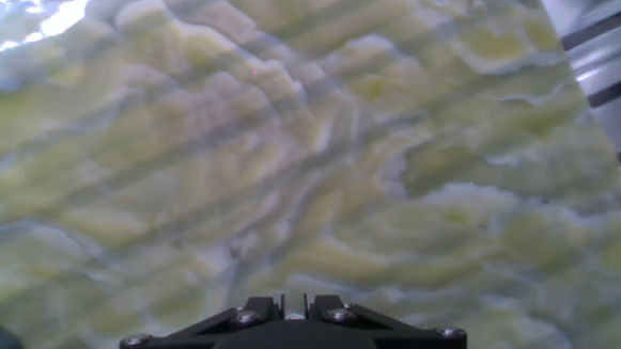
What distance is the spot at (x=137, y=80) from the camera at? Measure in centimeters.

28.3

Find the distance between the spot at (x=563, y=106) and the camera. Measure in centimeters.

29.5

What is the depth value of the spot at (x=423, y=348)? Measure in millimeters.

119

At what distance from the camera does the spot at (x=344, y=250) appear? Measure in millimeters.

287

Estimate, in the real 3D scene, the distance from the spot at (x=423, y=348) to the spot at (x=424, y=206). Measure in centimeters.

17.6

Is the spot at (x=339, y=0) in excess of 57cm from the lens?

no

